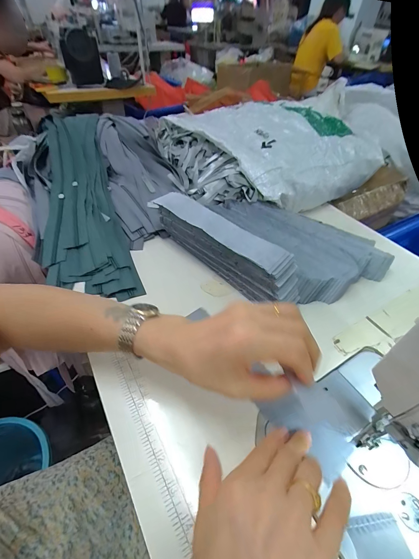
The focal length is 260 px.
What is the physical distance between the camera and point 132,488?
218 mm

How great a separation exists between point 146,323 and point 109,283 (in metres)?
0.15

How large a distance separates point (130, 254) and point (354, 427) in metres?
0.37

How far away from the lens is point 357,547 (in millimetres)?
198

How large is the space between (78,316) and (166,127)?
2.016 ft

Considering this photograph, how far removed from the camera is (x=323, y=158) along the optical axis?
0.53 m

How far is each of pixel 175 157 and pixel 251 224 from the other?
0.29m

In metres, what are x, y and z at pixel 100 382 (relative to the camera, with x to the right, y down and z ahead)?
(-0.115, 0.108, 0.273)

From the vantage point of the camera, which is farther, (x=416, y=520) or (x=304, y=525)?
(x=416, y=520)

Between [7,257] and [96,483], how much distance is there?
1.270 ft

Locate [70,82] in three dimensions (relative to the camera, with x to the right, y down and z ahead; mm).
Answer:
(-655, -923, 1216)

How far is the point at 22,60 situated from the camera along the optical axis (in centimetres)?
157.9

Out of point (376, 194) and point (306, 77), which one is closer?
point (376, 194)

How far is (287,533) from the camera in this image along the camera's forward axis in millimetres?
160

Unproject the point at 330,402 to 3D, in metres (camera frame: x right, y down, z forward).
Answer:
(0.127, 0.129, 0.273)

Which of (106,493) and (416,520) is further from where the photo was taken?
(106,493)

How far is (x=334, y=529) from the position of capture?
0.17 metres

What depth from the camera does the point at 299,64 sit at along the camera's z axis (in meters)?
2.12

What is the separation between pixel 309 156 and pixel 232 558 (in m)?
0.57

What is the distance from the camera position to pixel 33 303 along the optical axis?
25.2 centimetres

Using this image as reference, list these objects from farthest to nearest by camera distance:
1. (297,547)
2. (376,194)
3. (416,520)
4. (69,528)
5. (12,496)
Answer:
(376,194), (12,496), (69,528), (416,520), (297,547)

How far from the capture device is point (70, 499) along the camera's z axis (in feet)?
1.28

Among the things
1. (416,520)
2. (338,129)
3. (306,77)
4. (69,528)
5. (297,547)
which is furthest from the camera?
(306,77)
